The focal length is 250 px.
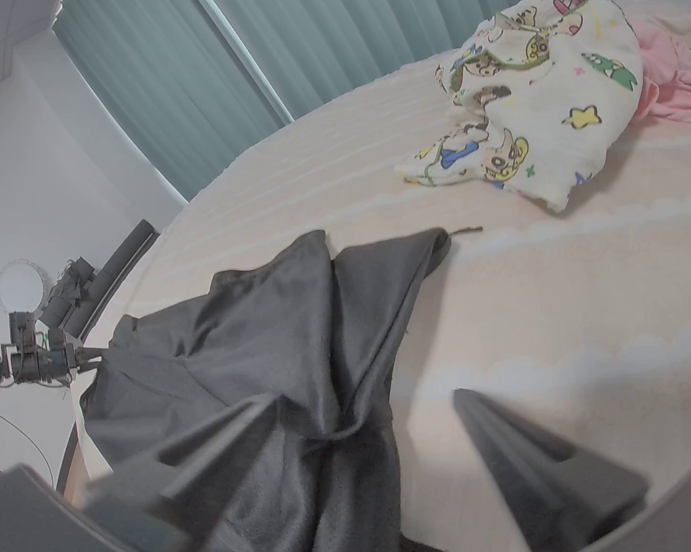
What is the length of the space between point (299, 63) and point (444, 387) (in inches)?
66.36

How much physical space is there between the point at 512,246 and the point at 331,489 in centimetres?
14.7

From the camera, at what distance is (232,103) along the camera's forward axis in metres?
1.41

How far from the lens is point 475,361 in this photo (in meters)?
0.10

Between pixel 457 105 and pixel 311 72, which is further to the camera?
pixel 311 72

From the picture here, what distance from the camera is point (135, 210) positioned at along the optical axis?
1904 mm

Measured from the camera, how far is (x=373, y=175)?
10.12 inches

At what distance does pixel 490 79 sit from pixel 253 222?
13.90 inches

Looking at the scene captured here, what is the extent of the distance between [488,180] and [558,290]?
10.4 cm

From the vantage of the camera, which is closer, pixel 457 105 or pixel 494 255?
pixel 494 255

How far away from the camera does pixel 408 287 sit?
12.3 cm

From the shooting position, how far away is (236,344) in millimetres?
165

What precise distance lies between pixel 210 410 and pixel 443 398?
14.1cm

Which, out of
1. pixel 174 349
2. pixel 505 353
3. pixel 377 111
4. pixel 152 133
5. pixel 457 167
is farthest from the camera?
pixel 152 133

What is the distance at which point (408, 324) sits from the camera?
0.425ft

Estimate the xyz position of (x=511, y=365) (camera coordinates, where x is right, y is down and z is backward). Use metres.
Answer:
(0.070, 0.039, -0.090)

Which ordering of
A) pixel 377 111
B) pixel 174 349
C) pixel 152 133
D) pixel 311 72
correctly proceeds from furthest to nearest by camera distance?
pixel 152 133 > pixel 311 72 > pixel 377 111 > pixel 174 349

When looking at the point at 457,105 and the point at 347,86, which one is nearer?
the point at 457,105

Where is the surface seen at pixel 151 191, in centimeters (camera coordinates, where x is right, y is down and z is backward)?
(-190.6, -80.5, -199.1)

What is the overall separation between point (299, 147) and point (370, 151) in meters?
0.33

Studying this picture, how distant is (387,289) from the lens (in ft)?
0.41

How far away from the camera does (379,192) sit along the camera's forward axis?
8.93 inches

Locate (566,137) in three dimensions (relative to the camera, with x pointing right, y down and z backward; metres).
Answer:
(0.122, -0.077, -0.096)
